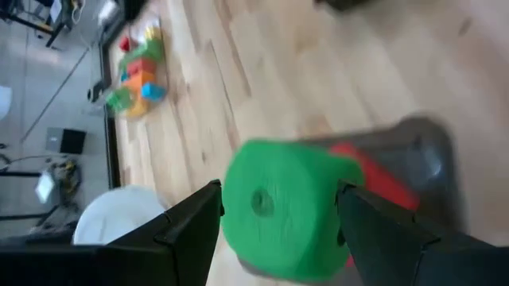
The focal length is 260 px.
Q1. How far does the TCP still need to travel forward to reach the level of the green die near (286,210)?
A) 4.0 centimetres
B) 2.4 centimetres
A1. B)

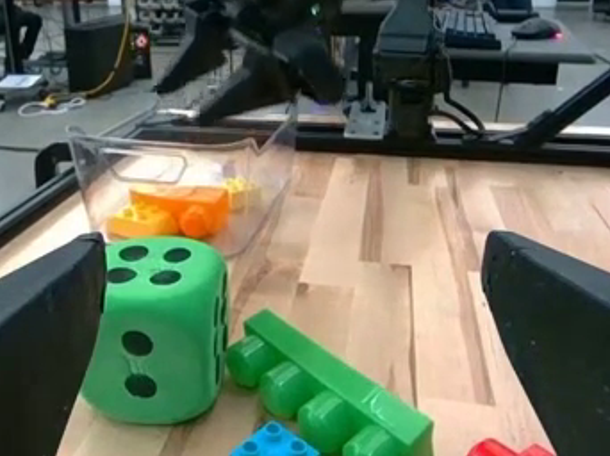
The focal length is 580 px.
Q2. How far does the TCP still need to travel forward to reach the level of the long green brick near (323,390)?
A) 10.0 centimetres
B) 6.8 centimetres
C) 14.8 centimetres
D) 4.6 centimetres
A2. C)

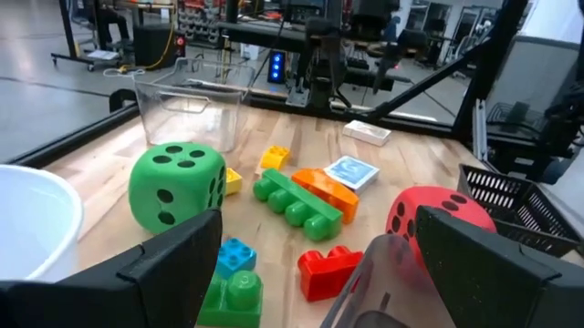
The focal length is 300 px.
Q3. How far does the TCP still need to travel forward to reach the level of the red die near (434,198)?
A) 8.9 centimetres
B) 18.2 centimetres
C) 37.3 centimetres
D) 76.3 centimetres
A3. B)

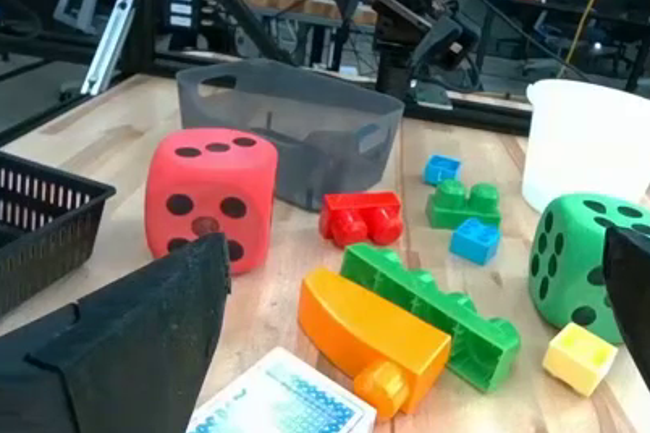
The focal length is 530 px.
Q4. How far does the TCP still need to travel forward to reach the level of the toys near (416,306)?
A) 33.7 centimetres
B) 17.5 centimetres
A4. B)

